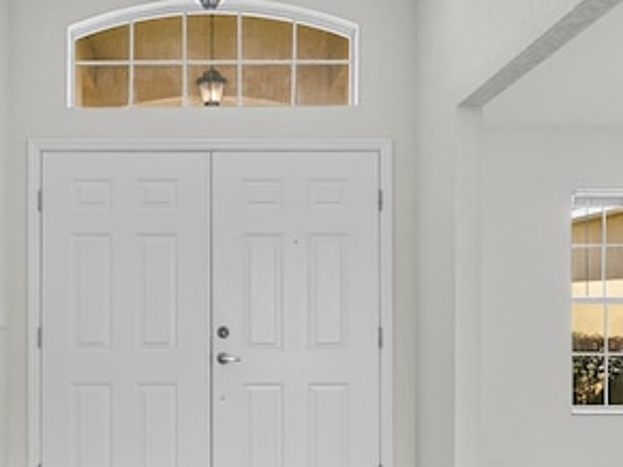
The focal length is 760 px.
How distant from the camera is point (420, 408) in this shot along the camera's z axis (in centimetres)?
424

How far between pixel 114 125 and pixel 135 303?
102cm

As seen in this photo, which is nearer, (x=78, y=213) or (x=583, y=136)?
(x=78, y=213)

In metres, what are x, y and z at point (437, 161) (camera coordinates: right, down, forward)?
(0.63, -0.36, 4.07)

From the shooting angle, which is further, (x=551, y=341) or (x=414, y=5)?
(x=551, y=341)

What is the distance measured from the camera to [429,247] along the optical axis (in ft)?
13.6

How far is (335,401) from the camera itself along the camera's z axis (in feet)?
14.1

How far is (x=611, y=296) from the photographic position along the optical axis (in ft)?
20.9

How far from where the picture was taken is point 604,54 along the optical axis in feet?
15.2

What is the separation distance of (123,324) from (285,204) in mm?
1156

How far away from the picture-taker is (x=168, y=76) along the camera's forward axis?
445 centimetres

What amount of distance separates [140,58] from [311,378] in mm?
2106

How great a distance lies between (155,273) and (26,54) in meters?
1.45

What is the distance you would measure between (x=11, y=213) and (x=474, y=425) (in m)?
2.72

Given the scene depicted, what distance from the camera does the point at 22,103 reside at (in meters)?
4.23

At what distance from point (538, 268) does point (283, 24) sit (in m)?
2.82

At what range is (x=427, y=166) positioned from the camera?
14.0 ft

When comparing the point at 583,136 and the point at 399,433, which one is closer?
the point at 399,433

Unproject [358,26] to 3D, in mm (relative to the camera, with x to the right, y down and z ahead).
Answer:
(249, -1168, 4536)

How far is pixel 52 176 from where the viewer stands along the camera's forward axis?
4.22 metres

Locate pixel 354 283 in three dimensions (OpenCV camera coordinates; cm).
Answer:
(23, 29, 438)
